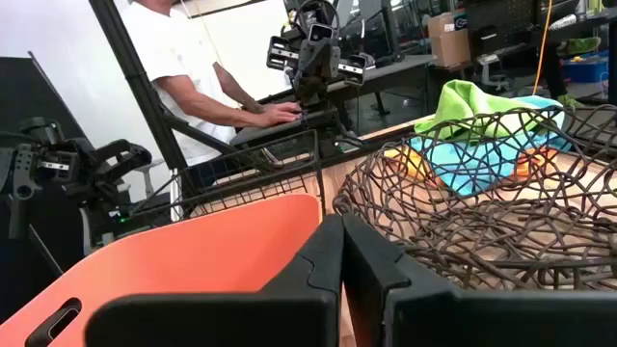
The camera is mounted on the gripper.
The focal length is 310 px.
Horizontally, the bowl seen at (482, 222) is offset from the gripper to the right.
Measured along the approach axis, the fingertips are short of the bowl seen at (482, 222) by 24.2 centimeters.
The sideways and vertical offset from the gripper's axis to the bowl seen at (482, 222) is 19.5 centimeters to the right and 13.3 centimeters down.
